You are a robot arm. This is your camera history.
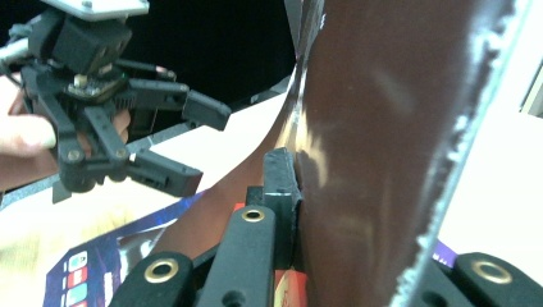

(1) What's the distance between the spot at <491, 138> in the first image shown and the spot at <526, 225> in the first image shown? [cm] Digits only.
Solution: 12.7
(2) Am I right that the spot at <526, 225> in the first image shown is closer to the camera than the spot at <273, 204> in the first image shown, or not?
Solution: no
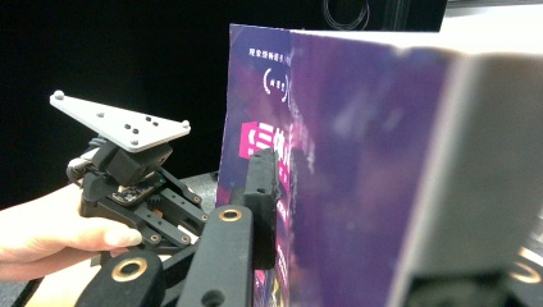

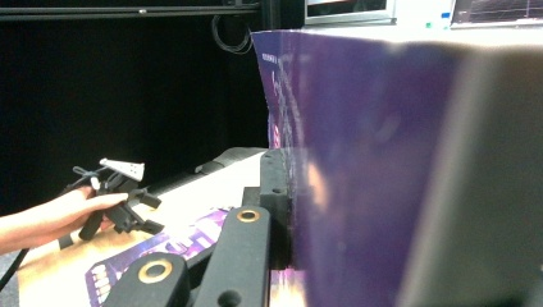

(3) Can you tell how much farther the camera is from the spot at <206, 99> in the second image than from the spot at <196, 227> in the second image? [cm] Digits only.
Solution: 103.9
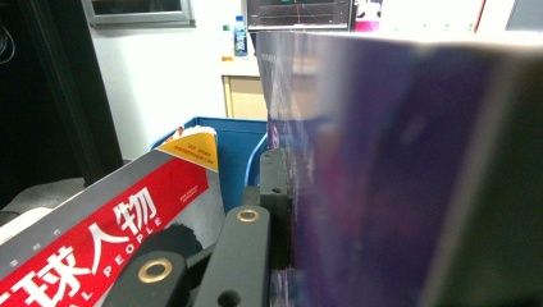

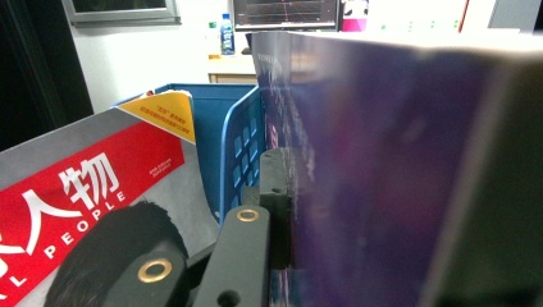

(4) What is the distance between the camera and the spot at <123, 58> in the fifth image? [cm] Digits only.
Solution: 144.0
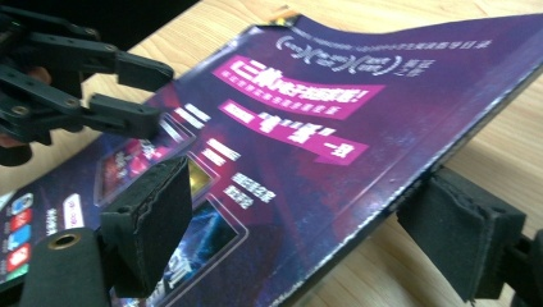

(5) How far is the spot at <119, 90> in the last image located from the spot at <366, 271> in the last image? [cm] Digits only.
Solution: 28.2
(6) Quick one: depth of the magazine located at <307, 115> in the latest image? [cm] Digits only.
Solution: 15.1
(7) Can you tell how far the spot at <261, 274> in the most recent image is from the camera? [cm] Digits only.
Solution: 9.8
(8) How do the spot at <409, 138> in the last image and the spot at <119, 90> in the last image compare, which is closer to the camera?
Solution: spot at <409, 138> in the last image
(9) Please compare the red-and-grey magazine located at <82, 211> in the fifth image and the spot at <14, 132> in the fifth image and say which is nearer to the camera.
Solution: red-and-grey magazine located at <82, 211> in the fifth image
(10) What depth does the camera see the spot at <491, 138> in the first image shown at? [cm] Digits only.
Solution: 31.8
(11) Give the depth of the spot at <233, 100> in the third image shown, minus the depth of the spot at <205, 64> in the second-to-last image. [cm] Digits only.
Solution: 46.9
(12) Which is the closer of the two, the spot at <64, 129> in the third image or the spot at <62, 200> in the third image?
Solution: spot at <62, 200> in the third image
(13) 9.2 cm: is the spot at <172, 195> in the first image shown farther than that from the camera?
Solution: yes
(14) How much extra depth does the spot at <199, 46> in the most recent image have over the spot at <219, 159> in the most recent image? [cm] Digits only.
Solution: 15.9
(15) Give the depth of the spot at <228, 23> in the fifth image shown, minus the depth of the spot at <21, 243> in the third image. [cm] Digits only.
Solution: 103.2
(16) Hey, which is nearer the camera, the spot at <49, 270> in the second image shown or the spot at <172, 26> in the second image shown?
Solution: spot at <49, 270> in the second image shown
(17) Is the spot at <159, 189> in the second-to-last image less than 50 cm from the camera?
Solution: yes
